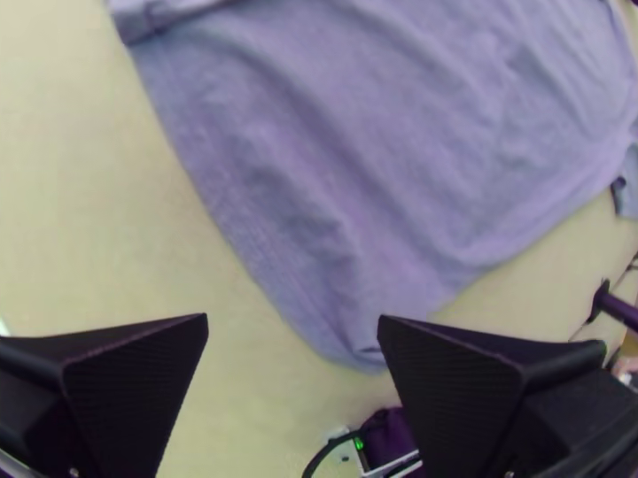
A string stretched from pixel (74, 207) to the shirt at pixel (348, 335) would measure 0.20 m.
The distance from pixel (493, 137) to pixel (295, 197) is 0.15 m.
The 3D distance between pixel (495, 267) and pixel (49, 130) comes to 0.34 m.
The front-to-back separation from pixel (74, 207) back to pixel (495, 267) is 0.07 m.
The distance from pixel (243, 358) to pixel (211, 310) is 0.04 m.
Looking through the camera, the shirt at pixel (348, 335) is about 0.21 m away.
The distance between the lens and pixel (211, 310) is 0.18 m.
